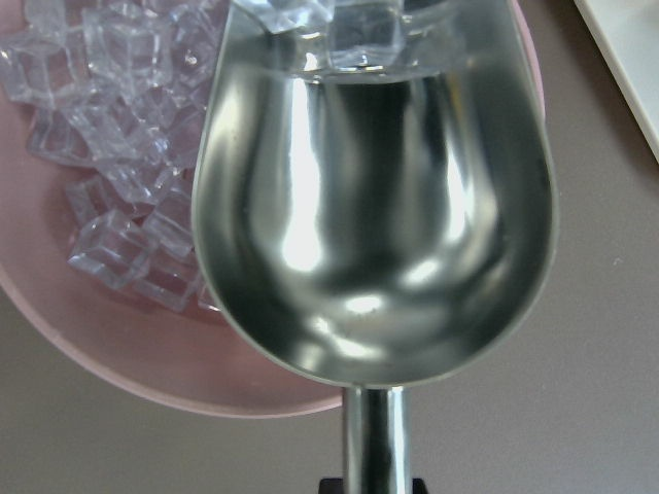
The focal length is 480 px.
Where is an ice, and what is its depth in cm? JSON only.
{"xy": [113, 249], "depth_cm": 19.8}
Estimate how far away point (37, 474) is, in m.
0.24
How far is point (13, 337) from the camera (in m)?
0.24
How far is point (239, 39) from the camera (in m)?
0.13
